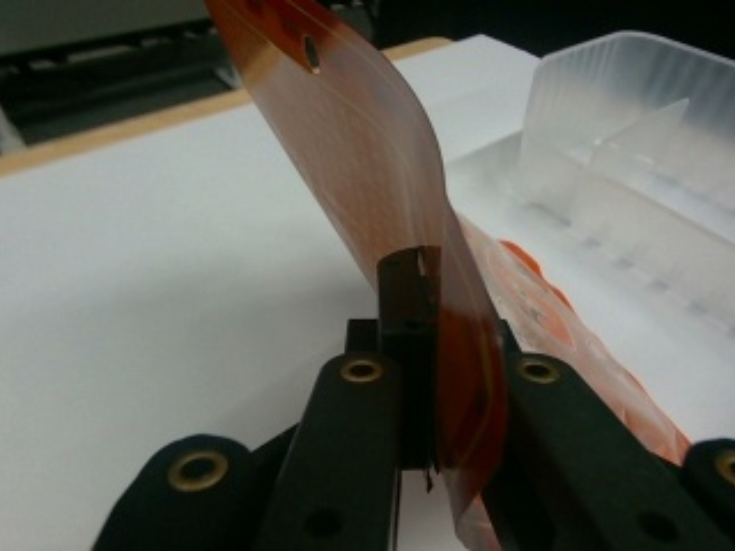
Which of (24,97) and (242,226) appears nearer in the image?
(242,226)

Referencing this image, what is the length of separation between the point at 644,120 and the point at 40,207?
41.7cm

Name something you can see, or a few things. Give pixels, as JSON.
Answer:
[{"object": "orange film", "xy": [370, 148]}, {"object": "clear container", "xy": [692, 173]}]

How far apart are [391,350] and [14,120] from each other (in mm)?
1989

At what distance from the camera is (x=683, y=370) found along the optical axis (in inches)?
10.61

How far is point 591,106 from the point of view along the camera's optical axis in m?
0.388

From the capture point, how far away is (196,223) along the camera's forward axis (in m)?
0.335

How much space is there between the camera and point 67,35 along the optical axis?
58.71 inches

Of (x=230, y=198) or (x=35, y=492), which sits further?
(x=230, y=198)

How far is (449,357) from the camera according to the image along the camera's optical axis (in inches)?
3.15

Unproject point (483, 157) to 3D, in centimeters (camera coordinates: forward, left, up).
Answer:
(41.5, -9.7, 9.9)

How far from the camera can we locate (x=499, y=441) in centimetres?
6.9

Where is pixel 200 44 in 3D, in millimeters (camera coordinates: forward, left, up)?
(2115, 706, 979)

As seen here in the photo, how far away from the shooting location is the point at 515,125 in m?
0.455

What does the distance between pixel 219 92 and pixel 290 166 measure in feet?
5.371

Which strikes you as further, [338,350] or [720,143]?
[720,143]

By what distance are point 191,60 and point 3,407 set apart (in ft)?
6.765

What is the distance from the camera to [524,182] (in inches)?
14.42
